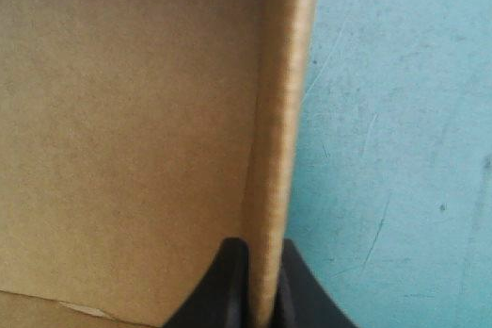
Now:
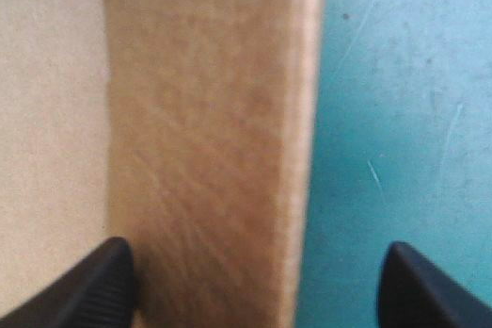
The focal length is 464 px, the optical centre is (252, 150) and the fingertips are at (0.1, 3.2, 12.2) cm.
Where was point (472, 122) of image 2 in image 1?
[381, 125]
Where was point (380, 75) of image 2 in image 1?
[332, 95]
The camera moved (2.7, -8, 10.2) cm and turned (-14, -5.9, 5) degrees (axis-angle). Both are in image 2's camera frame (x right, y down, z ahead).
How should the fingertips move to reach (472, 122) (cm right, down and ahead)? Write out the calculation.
Match in image 1: (381, 125)
Lens distortion: small
Corrected for the turn = (381, 125) rotated by (14, 5.9, -5) degrees = (434, -10)
Parallax in y = -10 - 122 = -132 px
Pixels from centre = -10 - 150 = -160 px
Depth = (focal length * move down - pixels from centre * move ahead) / parallax = (464 * (-8) - (-160) * 10.2) / (-132) = (-3712 - (-1632)) / (-132) = -2080 / (-132) = 15.8 cm
Right of the camera = (x - centre x) * depth / focal length = (472 - 252) * 15.8 / 464 = 7.5 cm
Down from the camera = (y - centre y) * depth / focal length = (122 - 150) * 15.8 / 464 = -1.0 cm
Offset = (right, down, depth) - fingertips = (7.5, -1.0, 15.8) - (0.1, 3.2, 12.2) = (7.4, -4.2, 3.6) cm
Between the fingers? no
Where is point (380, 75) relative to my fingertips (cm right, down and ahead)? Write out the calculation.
Match in image 1: (332, 95)
Lens distortion: small
Corrected for the turn = (332, 95) rotated by (14, 5.9, -5) degrees = (379, -39)
Parallax in y = -39 - 75 = -114 px
Pixels from centre = -39 - 150 = -189 px
Depth = (focal length * move down - pixels from centre * move ahead) / parallax = (464 * (-8) - (-189) * 10.2) / (-114) = (-3712 - (-1927.8)) / (-114) = -1784.2 / (-114) = 15.7 cm
Right of the camera = (x - centre x) * depth / focal length = (380 - 252) * 15.7 / 464 = 4.3 cm
Down from the camera = (y - centre y) * depth / focal length = (75 - 150) * 15.7 / 464 = -2.5 cm
Offset = (right, down, depth) - fingertips = (4.3, -2.5, 15.7) - (0.1, 3.2, 12.2) = (4.2, -5.7, 3.5) cm
Between the fingers? no
